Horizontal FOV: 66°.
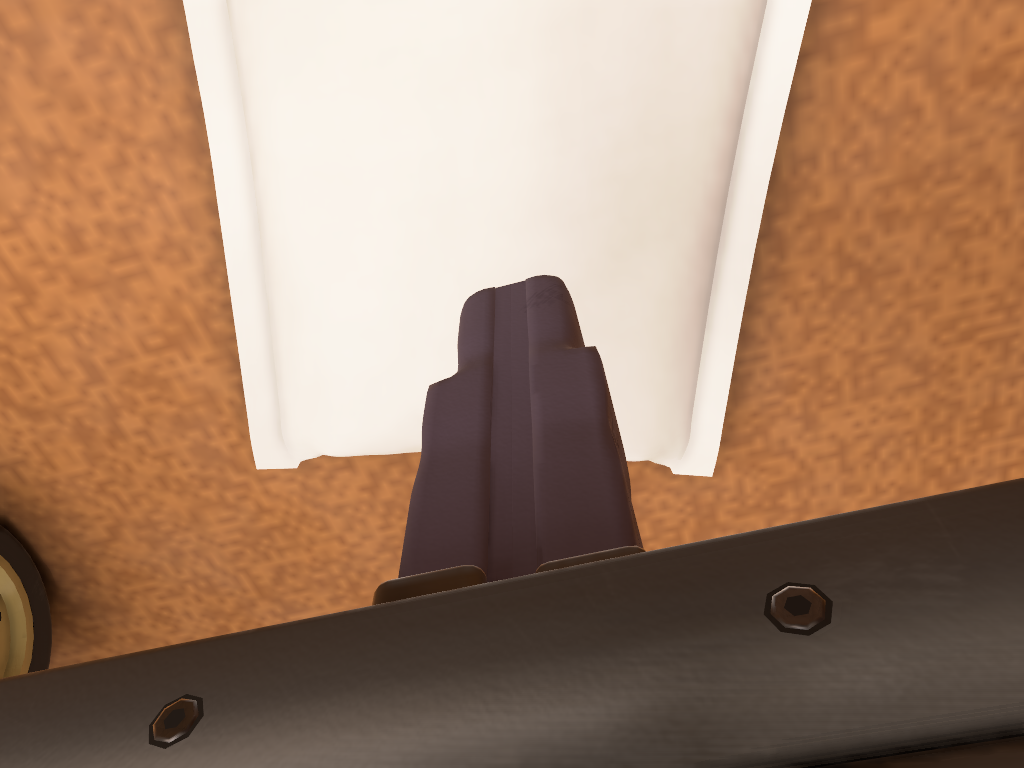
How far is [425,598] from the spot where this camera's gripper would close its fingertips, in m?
0.090

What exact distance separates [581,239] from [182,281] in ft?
0.572

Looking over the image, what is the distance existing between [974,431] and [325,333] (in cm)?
31.0

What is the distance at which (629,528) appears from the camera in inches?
3.41

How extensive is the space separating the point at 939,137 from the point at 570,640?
31.3cm

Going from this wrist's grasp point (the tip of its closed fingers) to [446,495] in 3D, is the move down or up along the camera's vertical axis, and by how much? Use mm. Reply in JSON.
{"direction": "down", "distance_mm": 25}

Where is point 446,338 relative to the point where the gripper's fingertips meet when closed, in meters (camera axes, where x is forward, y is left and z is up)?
(0.145, 0.027, 0.006)

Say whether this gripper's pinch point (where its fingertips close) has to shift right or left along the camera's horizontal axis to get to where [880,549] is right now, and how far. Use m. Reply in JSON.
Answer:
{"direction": "right", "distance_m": 0.026}

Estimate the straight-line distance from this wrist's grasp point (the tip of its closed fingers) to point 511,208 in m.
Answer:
0.124

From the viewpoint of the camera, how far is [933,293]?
1.116ft

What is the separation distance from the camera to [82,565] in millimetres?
425

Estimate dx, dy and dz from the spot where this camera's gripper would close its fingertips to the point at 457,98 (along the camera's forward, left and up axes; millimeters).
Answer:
(94, 20, 79)

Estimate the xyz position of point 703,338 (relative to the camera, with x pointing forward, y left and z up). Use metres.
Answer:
(0.329, -0.080, 0.019)

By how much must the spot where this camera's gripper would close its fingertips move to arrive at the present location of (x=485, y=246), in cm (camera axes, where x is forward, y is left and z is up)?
(12.2, 1.2, 3.7)

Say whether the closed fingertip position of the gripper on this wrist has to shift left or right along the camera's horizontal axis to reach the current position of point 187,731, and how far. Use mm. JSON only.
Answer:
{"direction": "left", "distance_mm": 29}

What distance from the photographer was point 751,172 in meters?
0.289

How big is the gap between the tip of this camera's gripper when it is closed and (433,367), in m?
0.157

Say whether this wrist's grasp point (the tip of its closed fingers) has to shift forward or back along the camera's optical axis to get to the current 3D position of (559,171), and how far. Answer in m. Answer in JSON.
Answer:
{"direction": "forward", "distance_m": 0.108}

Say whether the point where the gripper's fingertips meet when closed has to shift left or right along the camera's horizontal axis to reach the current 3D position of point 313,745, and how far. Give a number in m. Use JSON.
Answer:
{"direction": "left", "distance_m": 0.017}

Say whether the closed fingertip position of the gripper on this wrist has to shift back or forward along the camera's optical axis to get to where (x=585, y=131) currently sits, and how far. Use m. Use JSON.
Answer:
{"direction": "forward", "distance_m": 0.102}
